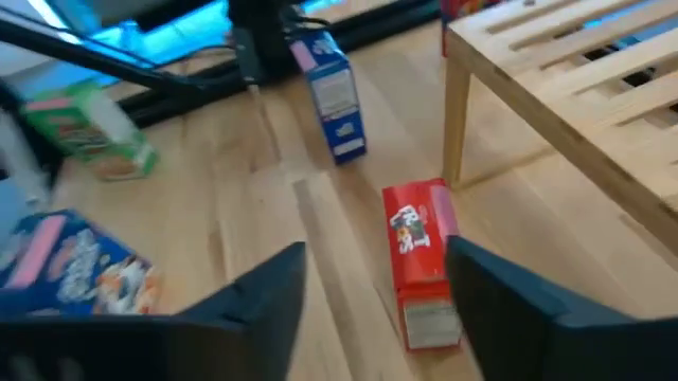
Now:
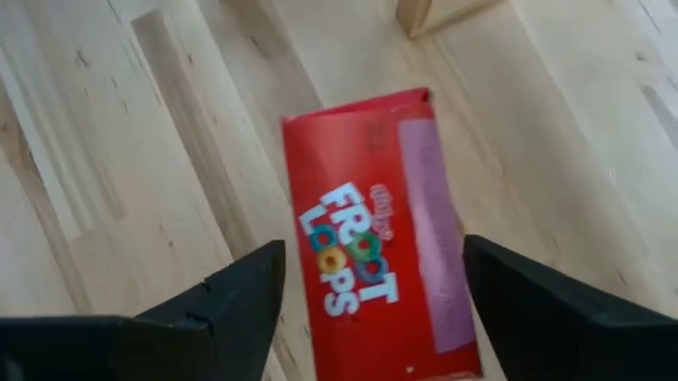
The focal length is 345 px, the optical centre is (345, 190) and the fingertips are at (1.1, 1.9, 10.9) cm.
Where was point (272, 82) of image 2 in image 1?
[366, 213]
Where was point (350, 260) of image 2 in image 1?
[410, 231]
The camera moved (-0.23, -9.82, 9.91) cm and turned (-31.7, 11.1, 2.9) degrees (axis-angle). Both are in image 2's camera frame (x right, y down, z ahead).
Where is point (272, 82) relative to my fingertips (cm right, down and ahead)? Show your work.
Match in image 1: (366, 213)
Lens distortion: small
Corrected for the turn = (366, 213) rotated by (31.7, -11.1, -2.9) degrees = (291, 7)
Disparity in y = 7 - 82 = -75 px
Pixels from centre = 7 - 190 = -183 px
Depth = (focal length * move down - pixels from centre * move ahead) / disparity = (345 * (-9.82) - (-183) * 9.91) / (-75) = (-3387.9 - (-1813.53)) / (-75) = -1574.37 / (-75) = 21.0 cm
Right of the camera = (x - centre x) * depth / focal length = (272 - 345) * 21.0 / 345 = -4.4 cm
Down from the camera = (y - centre y) * depth / focal length = (82 - 190) * 21.0 / 345 = -6.6 cm
From the fingertips = (right, down, depth) - fingertips = (-4.4, -6.6, 21.0) - (1.1, 1.9, 10.9) = (-5.5, -8.5, 10.1) cm
Between the fingers? no
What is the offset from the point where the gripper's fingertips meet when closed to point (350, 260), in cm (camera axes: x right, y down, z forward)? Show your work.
Match in image 1: (410, 231)
Lens distortion: small
Corrected for the turn = (410, 231) rotated by (31.7, -11.1, -2.9) degrees = (340, 28)
Disparity in y = 28 - 260 = -232 px
Pixels from centre = 28 - 190 = -162 px
Depth = (focal length * move down - pixels from centre * move ahead) / disparity = (345 * (-9.82) - (-162) * 9.91) / (-232) = (-3387.9 - (-1605.42)) / (-232) = -1782.48 / (-232) = 7.7 cm
Right of the camera = (x - centre x) * depth / focal length = (350 - 345) * 7.7 / 345 = 0.1 cm
Down from the camera = (y - centre y) * depth / focal length = (260 - 190) * 7.7 / 345 = 1.6 cm
From the fingertips = (right, down, depth) - fingertips = (0.1, 1.6, 7.7) - (1.1, 1.9, 10.9) = (-1.0, -0.3, -3.2) cm
Between the fingers? maybe
